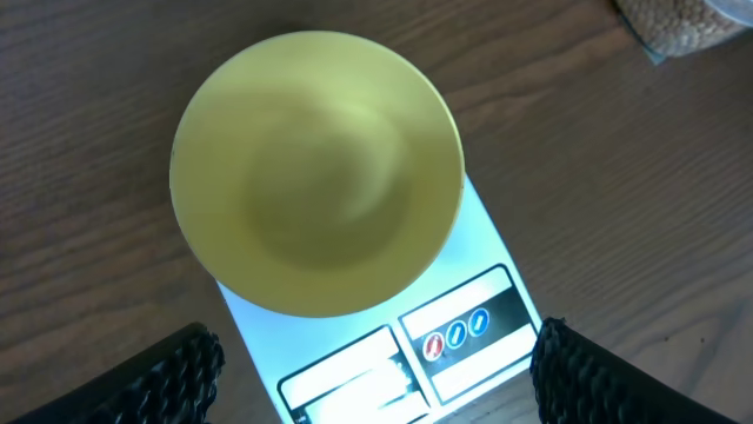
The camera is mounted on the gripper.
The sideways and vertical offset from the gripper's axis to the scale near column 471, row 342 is 0.052m right and 0.086m down.
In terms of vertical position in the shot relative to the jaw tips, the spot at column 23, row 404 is further down.
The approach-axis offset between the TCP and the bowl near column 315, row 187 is 0.110m.
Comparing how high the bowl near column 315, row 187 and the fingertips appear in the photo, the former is higher.
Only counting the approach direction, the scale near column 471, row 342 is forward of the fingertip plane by 0.088m.
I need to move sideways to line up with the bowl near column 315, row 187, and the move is 0.032m left.
